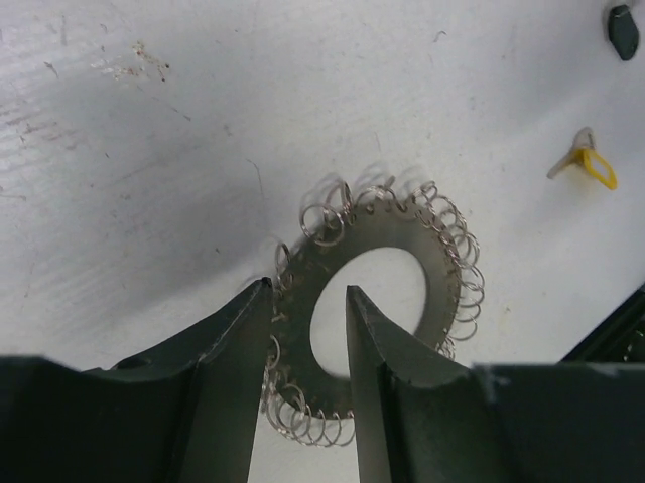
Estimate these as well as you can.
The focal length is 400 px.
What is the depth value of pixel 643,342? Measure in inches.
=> 16.2
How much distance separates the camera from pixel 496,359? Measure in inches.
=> 12.7
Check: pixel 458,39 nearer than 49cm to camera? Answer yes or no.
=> Yes.
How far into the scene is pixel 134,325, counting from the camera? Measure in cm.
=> 17.3
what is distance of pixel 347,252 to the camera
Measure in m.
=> 0.218
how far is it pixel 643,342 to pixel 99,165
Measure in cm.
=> 51.5
